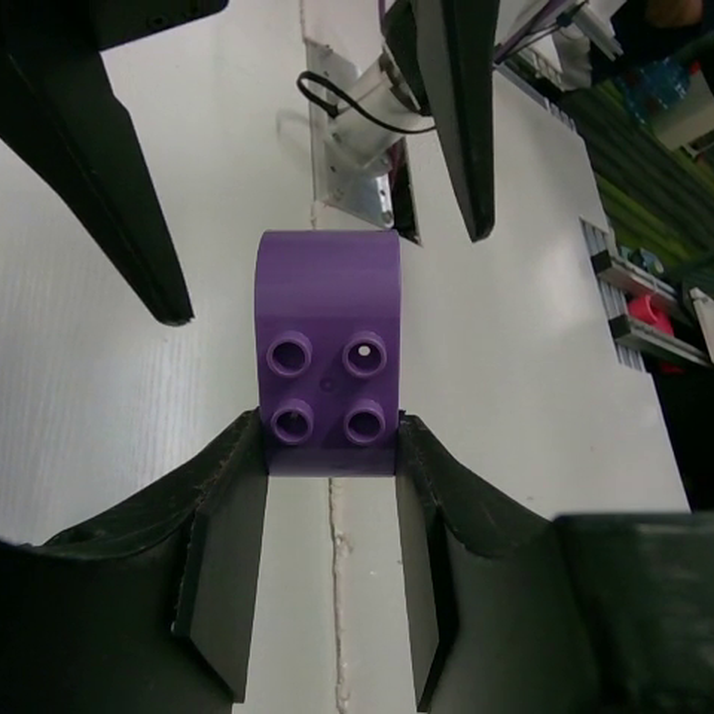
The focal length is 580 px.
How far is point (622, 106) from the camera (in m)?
4.14
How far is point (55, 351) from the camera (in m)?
0.32
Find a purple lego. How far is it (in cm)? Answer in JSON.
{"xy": [327, 296], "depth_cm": 12.6}
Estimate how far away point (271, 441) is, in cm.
13.6
